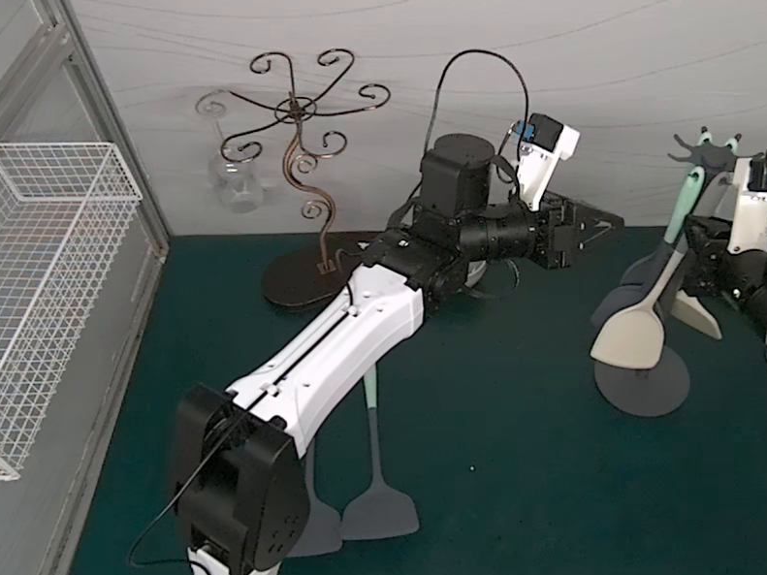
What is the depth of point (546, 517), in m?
0.917
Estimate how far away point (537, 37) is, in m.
0.986
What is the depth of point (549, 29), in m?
0.988
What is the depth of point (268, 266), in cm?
115.4
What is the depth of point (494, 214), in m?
0.702
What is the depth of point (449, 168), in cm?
62.5
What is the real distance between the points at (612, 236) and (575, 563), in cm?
42.0
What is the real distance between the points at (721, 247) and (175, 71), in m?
0.783
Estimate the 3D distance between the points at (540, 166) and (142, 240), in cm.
82.9
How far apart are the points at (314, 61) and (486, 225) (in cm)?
47.0
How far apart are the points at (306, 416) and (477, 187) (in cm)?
26.3
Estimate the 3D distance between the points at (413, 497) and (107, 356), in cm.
55.7
